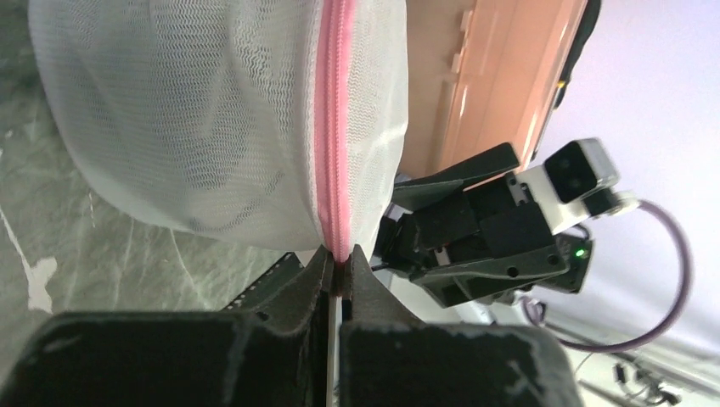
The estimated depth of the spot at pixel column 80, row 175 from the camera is 0.189 m.
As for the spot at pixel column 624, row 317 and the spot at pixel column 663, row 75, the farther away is the spot at pixel column 624, row 317.
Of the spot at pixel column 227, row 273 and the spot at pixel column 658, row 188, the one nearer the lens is the spot at pixel column 227, row 273.
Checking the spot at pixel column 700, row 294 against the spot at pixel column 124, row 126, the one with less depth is the spot at pixel column 124, row 126.
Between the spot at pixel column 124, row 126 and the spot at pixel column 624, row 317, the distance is 0.946 m.
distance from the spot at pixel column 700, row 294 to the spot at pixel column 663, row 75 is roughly 0.407 m
